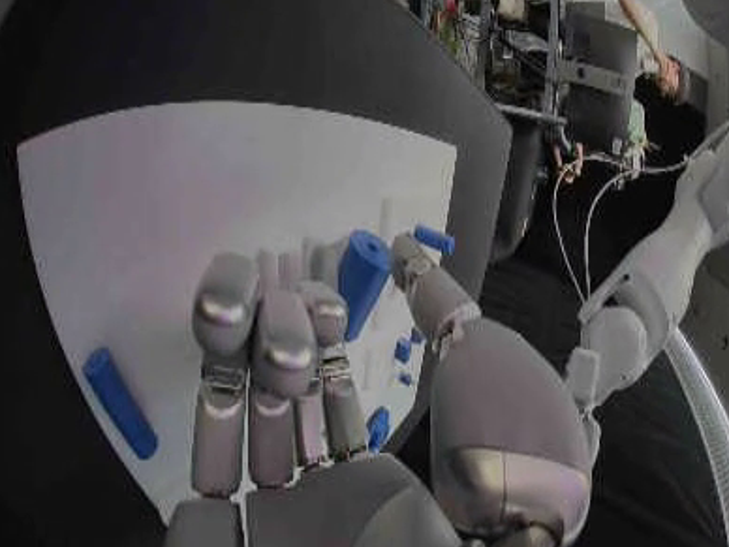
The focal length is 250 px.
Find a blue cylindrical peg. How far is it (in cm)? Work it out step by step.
Pixel: (363, 281)
Opposite edges: (338, 279), (379, 292)
Size in pixels = sqrt((379 - 338)^2 + (292 - 279)^2) = 43 px
Actual size ≈ 2.9 cm
Distance = focal length * actual size / size in pixels = 250 * 2.9 / 43 = 16.9 cm
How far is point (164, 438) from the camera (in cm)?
11.0
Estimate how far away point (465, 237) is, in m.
0.433
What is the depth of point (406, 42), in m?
0.169
